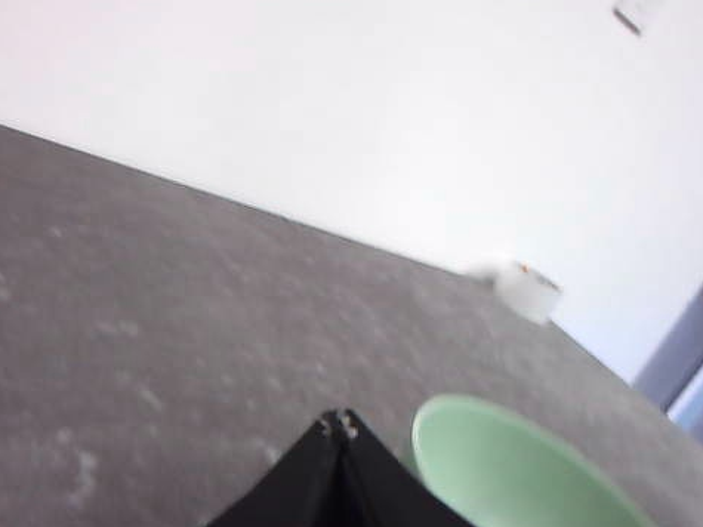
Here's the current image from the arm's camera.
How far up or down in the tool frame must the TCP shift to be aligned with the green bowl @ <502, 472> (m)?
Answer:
down: 0.157 meters
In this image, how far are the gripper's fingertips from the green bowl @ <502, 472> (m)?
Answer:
0.278 meters
